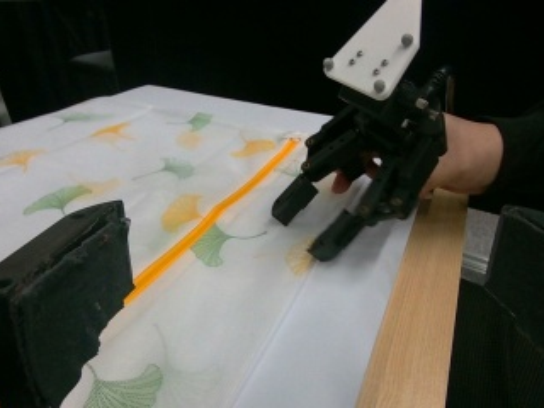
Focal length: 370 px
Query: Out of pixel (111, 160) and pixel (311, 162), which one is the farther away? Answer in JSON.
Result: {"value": "pixel (111, 160)"}
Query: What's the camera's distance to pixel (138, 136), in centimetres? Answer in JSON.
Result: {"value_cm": 45.8}
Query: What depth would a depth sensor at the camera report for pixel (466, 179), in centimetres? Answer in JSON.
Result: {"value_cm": 29.7}
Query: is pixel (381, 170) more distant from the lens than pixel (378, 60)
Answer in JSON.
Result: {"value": true}
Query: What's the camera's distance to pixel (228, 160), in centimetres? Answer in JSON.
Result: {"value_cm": 40.7}
